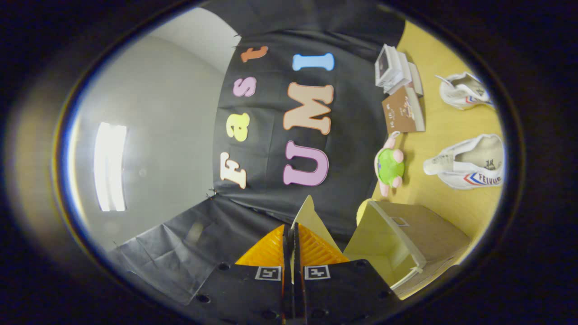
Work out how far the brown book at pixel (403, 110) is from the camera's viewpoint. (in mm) 362 millimeters
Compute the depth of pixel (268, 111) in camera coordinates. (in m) 0.959 meters
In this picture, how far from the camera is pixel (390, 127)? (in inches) 20.9 inches
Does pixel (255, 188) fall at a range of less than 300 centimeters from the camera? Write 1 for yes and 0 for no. 1
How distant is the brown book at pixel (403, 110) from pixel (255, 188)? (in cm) 113.7 centimeters
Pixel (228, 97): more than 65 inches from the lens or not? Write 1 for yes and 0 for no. 0
